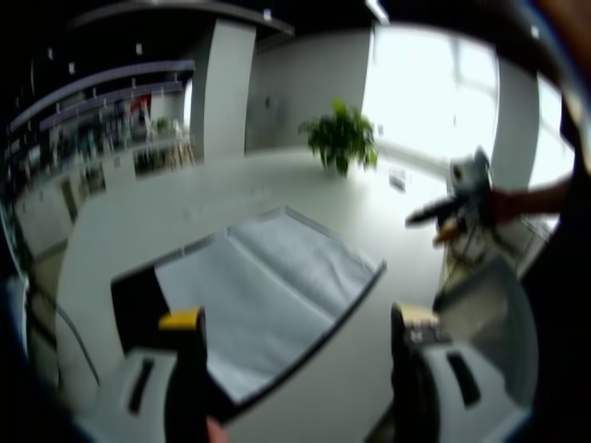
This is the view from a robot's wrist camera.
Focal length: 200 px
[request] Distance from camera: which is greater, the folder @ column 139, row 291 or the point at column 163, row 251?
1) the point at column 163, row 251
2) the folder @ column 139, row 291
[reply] 1
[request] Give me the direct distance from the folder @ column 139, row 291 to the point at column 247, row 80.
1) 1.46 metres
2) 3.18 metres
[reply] 2
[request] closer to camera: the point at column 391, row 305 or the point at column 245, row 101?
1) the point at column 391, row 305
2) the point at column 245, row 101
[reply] 1
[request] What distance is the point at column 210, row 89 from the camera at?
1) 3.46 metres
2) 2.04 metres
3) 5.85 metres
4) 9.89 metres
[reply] 2
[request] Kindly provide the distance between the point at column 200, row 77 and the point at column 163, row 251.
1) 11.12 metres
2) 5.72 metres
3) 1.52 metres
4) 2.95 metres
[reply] 4
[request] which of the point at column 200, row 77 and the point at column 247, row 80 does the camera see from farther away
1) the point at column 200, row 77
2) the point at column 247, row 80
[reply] 2
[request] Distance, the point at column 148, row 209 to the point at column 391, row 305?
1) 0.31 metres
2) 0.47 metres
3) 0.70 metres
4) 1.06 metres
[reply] 3
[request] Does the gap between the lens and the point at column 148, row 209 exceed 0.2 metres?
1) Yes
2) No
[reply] 1
